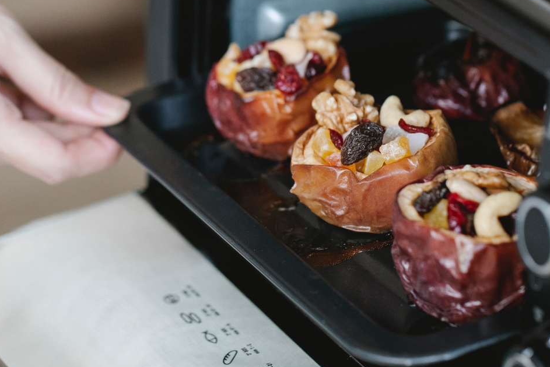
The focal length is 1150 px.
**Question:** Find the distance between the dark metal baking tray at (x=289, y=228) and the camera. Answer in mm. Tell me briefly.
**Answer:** I'd say 503 mm.

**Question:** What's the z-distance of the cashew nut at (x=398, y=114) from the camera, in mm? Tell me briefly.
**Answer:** Depth: 498 mm.

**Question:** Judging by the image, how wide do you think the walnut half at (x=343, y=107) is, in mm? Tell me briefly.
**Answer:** Maybe 28 mm.

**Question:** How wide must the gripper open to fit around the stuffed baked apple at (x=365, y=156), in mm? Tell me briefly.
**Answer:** About 71 mm.

